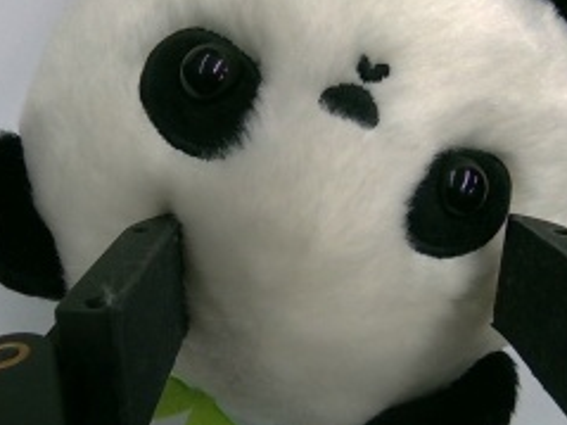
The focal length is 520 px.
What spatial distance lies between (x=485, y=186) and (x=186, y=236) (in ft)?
0.194

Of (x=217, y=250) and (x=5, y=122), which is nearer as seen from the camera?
(x=217, y=250)

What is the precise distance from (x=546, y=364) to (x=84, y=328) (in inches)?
2.71

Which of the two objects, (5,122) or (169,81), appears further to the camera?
(5,122)

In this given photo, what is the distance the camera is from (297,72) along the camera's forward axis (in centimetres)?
9.3

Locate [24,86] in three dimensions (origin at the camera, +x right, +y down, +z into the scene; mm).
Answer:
(-98, -48, 199)

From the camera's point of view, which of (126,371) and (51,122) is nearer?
(126,371)

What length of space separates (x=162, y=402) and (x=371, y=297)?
92mm

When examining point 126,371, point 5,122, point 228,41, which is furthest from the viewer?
point 5,122

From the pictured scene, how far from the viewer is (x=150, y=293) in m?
0.075

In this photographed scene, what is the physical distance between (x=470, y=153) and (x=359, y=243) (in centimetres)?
2.8

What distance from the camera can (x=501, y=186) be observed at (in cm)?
10.3

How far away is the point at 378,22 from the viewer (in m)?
0.089

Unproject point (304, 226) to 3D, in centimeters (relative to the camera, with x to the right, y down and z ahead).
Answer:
(0.4, 0.3, 9.5)

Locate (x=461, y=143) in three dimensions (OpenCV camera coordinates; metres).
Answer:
(0.034, -0.013, 0.097)

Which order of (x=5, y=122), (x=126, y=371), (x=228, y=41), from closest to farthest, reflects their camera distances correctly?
(x=126, y=371) → (x=228, y=41) → (x=5, y=122)

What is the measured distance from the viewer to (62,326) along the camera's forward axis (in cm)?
6.2

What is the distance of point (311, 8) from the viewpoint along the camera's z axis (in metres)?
0.090

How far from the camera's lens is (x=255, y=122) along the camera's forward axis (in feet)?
0.314

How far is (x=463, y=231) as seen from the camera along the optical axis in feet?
0.326

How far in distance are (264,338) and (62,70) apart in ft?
0.225

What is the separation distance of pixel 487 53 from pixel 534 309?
0.150 ft

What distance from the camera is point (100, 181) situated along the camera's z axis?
0.349 ft
